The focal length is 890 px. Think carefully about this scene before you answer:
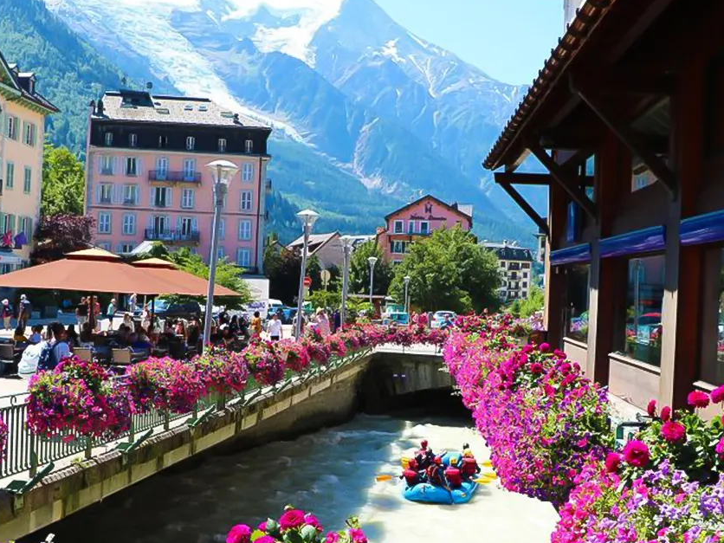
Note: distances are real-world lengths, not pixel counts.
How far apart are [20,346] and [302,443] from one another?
991cm

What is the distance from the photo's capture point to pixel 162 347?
71.5ft

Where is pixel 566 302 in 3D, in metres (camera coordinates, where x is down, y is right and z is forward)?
(0.81, 5.30, 23.17)

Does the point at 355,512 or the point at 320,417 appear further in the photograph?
the point at 320,417

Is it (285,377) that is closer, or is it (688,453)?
(688,453)

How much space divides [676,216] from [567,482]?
467 cm

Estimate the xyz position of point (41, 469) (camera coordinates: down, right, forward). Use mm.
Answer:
(2363, -3824, 10460)

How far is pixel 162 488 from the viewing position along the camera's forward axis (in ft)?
65.8

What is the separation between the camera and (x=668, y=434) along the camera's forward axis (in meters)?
6.38

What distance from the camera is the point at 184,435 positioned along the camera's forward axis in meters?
15.3

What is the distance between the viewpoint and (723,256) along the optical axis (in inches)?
445

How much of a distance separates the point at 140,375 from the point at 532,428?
255 inches

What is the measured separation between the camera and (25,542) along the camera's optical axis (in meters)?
11.8

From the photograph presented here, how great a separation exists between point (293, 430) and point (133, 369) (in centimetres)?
1472

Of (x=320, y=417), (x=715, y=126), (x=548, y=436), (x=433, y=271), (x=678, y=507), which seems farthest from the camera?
(x=433, y=271)

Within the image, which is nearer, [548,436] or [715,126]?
[548,436]

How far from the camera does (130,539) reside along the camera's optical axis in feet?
54.4

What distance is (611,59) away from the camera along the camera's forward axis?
38.2 feet

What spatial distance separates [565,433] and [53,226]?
51.8m

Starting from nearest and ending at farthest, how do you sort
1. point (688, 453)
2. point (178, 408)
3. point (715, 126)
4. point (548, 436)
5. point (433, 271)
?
point (688, 453), point (548, 436), point (715, 126), point (178, 408), point (433, 271)

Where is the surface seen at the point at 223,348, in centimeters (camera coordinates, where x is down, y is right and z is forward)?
(157, -283, 1800)

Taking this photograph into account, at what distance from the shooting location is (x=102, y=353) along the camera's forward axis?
64.2ft

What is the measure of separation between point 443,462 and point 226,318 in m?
12.6
